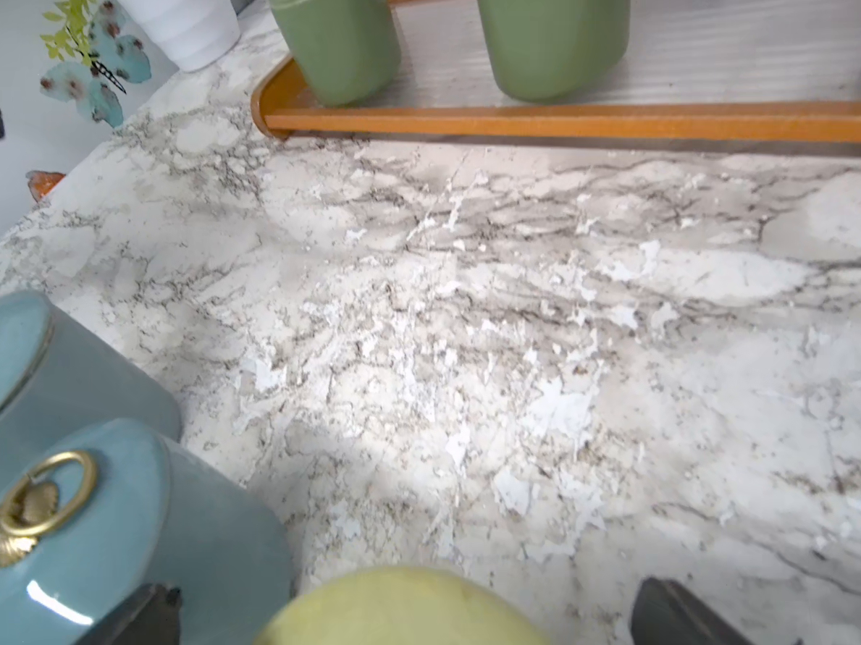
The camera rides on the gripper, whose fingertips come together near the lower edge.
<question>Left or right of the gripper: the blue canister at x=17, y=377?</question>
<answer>Left.</answer>
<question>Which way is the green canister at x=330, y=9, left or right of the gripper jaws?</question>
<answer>Left.</answer>
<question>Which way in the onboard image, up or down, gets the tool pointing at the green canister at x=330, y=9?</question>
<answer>Up.</answer>
